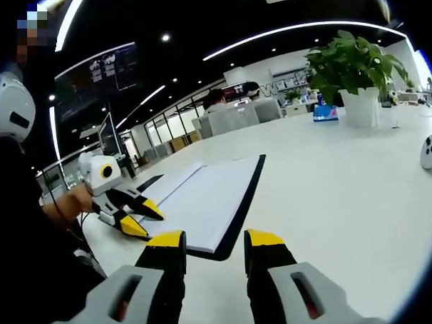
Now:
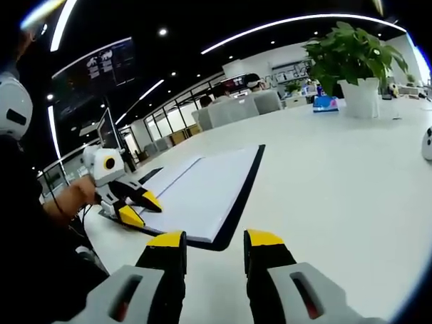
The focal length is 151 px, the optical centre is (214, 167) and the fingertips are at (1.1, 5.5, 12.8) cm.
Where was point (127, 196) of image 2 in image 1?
[126, 204]
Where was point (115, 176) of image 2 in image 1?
[112, 184]
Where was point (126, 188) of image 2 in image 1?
[125, 196]
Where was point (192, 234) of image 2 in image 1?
[193, 244]
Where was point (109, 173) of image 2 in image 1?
[106, 181]
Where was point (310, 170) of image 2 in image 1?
[309, 180]
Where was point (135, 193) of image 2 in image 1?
[134, 201]
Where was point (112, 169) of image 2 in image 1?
[110, 177]
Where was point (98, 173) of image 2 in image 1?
[95, 181]
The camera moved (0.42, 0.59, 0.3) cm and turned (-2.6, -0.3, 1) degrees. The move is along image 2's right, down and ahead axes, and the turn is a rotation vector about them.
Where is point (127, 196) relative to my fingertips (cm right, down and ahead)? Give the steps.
Same point in image 1: (126, 204)
Lens distortion: too large to triangulate
Depth ≈ 26.7 cm
Right of the camera ≈ -17.8 cm
Down from the camera ≈ 6.1 cm
From the fingertips = (right, down, depth) - fingertips = (-17.8, 6.1, 26.7) - (1.1, 5.5, 12.8) = (-18.9, 0.6, 13.9) cm
If I closed now, would that point be between the fingertips? no
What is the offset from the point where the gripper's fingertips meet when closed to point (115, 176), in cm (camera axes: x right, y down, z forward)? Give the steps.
Same point in image 1: (112, 184)
Lens distortion: too large to triangulate
Depth ≈ 25.0 cm
Right of the camera ≈ -19.7 cm
Down from the camera ≈ 1.9 cm
From the fingertips = (right, down, depth) - fingertips = (-19.7, 1.9, 25.0) - (1.1, 5.5, 12.8) = (-20.8, -3.6, 12.2) cm
If I closed now, would that point be between the fingertips? no
